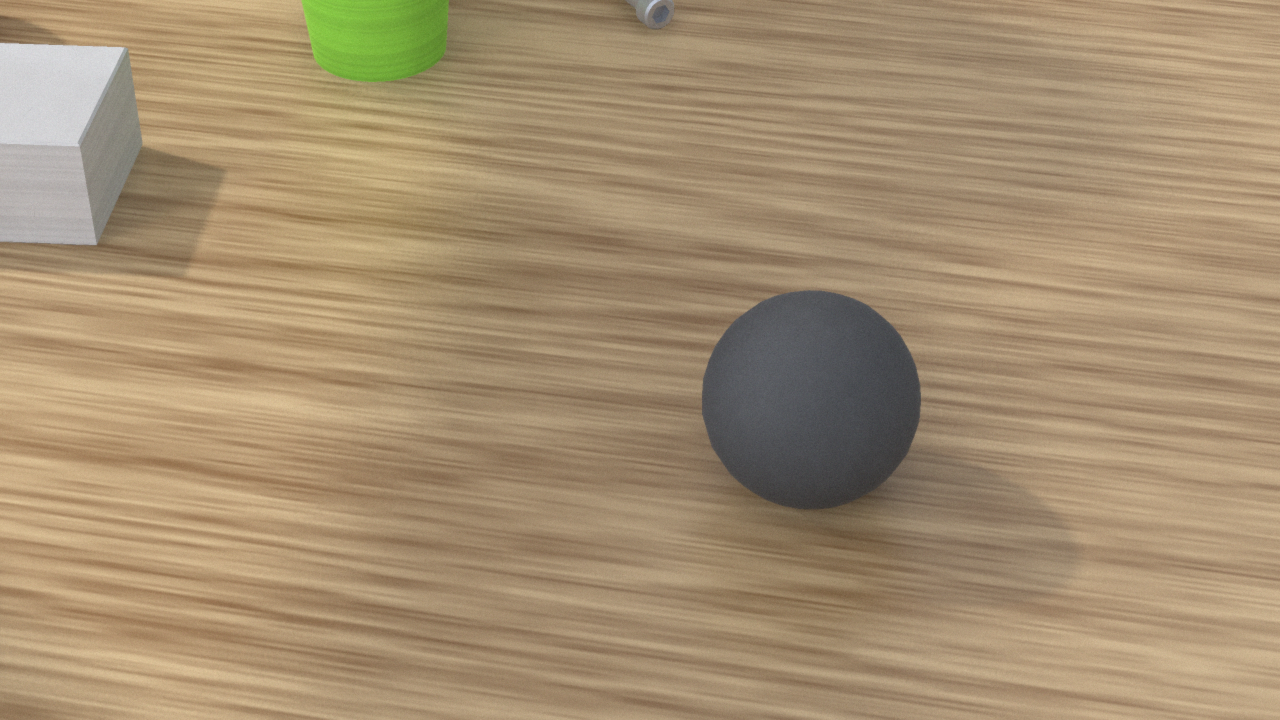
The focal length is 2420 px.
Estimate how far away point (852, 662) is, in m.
0.591
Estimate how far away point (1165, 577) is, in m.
0.614
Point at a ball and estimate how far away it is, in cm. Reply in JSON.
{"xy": [811, 399], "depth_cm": 59.9}
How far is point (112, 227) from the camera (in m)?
0.744
